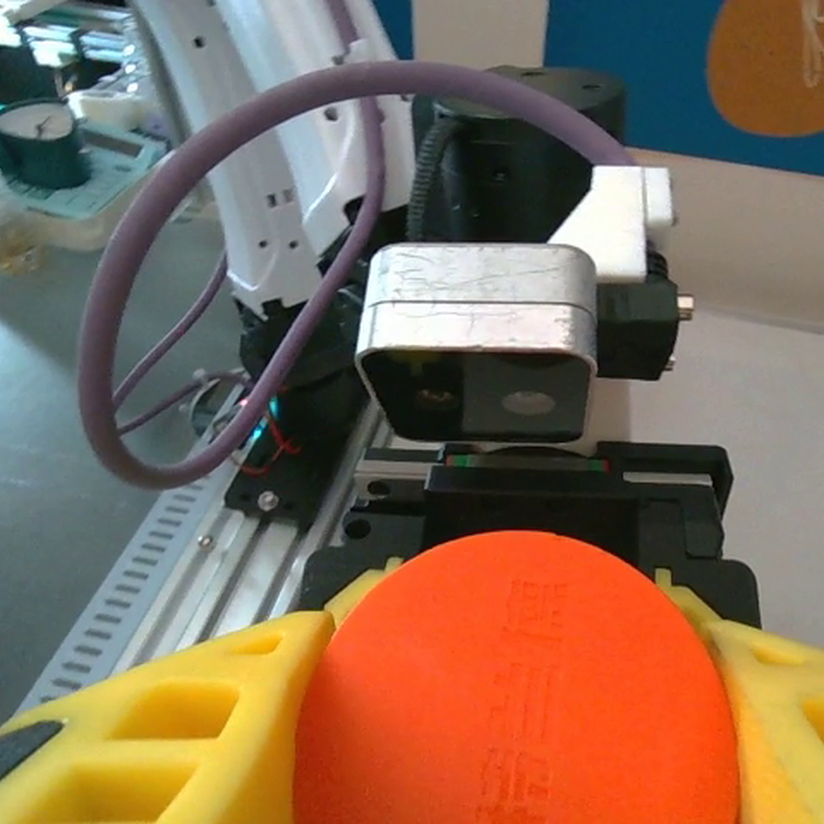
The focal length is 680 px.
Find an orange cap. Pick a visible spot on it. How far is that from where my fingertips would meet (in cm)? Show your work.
Where the fingertips would meet: pixel (521, 653), depth: about 9.4 cm
Orange cap: pixel (517, 678), depth: about 7.2 cm
Forward = object depth - fingertip depth = 7.2 - 9.4 = -2.2 cm
Right of the fingertips: about -0.1 cm
Down from the fingertips: about -0.5 cm
Total distance = sqrt(forward^2 + right^2 + down^2) = sqrt((-2.2)^2 + (-0.1)^2 + (-0.5)^2) = 2.3 cm
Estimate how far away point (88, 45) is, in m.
1.02
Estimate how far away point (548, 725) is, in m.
0.07
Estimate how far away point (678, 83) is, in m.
0.61
